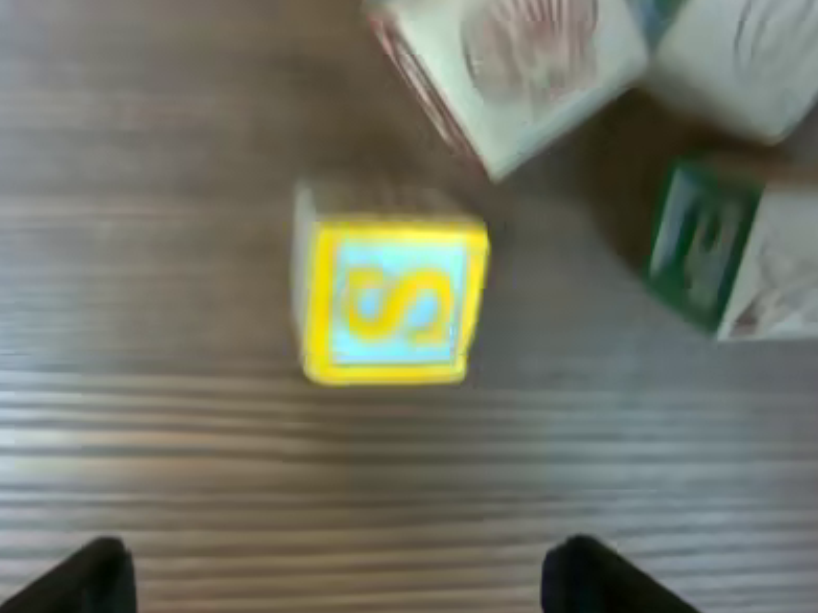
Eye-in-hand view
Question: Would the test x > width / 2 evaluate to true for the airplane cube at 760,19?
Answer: yes

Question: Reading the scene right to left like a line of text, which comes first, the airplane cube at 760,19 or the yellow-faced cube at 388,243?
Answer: the airplane cube

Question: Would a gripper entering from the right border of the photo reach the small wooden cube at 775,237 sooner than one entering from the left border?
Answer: yes

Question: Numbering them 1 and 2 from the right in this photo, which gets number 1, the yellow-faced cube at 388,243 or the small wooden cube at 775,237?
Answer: the small wooden cube

